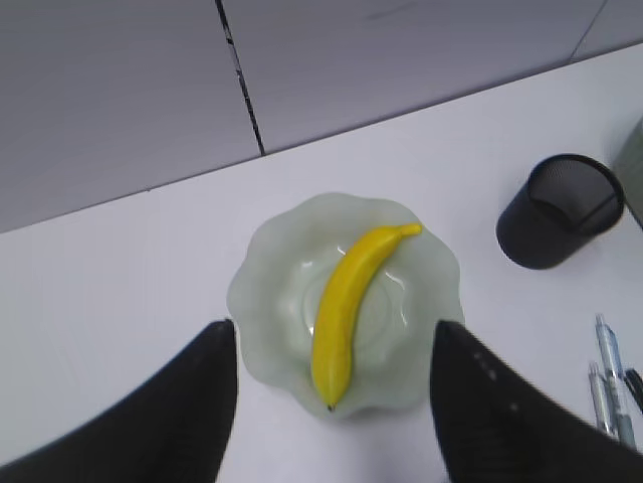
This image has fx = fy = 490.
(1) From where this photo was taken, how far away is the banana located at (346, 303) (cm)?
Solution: It's roughly 47 cm from the lens.
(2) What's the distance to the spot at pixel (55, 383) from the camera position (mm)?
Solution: Its depth is about 492 mm.
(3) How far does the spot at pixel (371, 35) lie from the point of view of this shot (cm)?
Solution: Somewhere near 47 cm.
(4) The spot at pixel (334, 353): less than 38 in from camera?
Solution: Yes
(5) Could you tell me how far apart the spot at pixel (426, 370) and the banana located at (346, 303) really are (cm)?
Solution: Close to 9 cm.
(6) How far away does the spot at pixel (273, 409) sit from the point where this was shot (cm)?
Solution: Roughly 48 cm.
